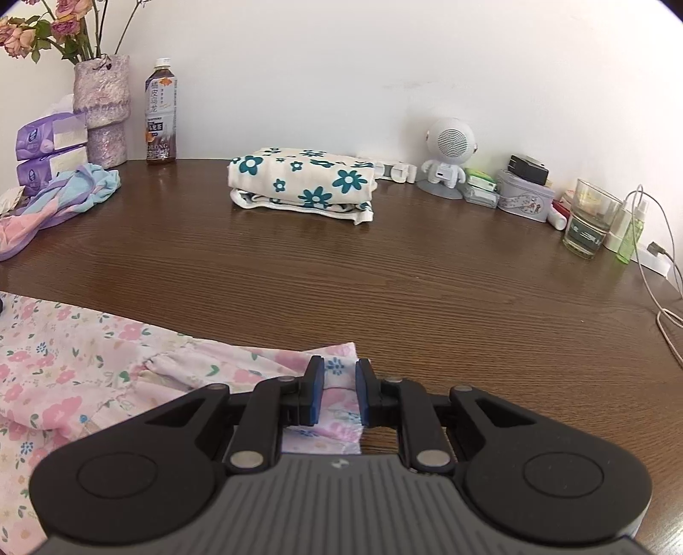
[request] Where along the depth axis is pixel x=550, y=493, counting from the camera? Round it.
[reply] 4 cm.
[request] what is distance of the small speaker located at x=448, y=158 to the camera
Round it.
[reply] 46 cm.
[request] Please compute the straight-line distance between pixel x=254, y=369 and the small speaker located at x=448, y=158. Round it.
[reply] 46 cm.
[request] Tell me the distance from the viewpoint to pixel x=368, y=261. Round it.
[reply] 28 cm.
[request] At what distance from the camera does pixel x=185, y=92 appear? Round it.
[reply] 48 cm.
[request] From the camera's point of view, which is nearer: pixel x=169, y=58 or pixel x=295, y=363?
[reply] Pixel x=295, y=363.
